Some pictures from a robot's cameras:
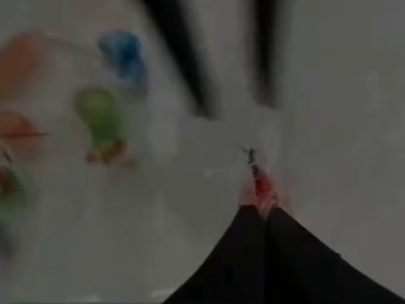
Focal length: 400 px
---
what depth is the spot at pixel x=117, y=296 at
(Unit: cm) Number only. 19
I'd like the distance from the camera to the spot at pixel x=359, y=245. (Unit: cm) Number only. 19
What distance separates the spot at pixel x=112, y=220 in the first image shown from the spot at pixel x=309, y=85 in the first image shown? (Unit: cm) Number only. 14
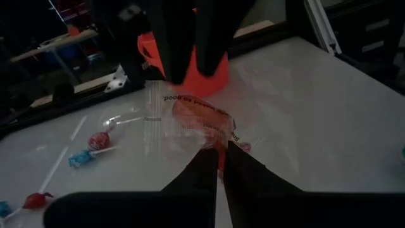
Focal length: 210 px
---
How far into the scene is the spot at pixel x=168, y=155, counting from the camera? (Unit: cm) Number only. 28
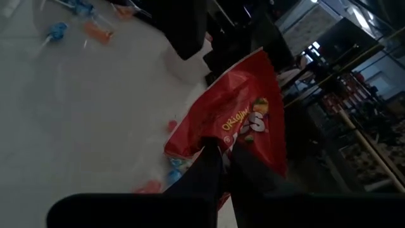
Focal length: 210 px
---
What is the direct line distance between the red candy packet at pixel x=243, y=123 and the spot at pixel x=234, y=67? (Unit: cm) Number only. 3
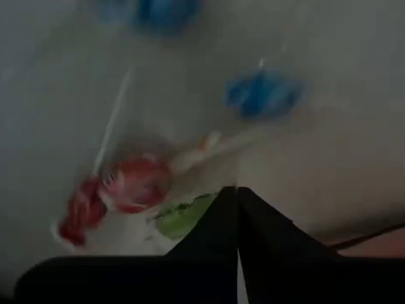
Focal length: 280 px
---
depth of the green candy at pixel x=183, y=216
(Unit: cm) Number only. 16
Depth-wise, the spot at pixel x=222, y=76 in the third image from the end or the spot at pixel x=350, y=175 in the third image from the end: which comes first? spot at pixel x=350, y=175 in the third image from the end
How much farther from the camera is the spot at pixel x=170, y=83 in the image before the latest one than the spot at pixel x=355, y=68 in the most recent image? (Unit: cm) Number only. 32
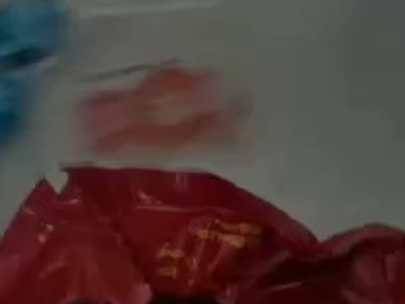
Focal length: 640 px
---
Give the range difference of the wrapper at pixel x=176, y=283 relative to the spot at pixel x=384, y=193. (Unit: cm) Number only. -11
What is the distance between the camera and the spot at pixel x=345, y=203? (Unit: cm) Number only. 22
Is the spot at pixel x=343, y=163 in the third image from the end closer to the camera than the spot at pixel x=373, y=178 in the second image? No
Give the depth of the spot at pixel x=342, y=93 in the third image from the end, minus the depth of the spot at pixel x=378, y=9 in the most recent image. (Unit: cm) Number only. 227
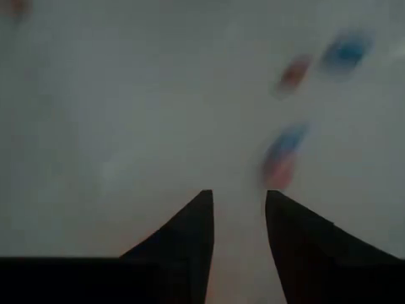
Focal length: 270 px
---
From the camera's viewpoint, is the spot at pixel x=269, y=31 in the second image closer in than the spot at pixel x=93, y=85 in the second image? Yes
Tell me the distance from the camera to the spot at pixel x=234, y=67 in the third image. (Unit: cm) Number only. 11
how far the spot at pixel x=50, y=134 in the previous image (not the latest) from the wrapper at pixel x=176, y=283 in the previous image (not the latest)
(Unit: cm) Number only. 10
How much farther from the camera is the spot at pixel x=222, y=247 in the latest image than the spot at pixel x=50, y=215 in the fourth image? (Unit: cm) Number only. 9
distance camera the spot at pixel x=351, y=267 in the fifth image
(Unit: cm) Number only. 11
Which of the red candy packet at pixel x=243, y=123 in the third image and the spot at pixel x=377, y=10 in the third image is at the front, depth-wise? red candy packet at pixel x=243, y=123 in the third image
